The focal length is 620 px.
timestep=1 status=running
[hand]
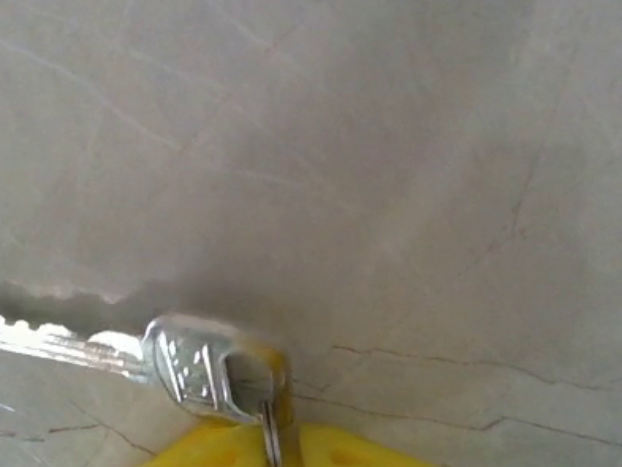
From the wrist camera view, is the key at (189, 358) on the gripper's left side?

yep

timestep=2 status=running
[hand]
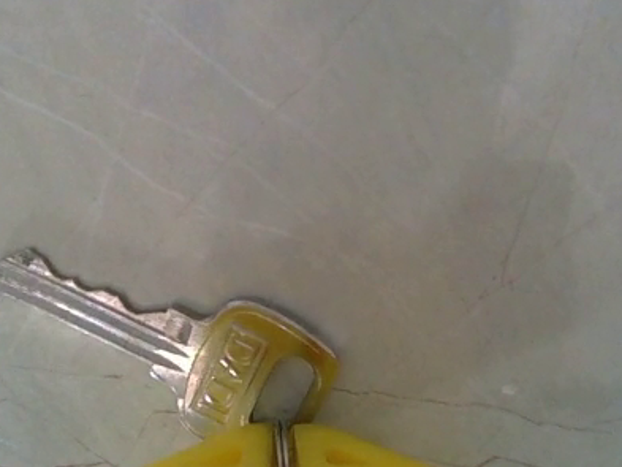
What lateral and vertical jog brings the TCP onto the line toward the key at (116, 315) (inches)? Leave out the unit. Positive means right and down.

(-1.0, -0.7)

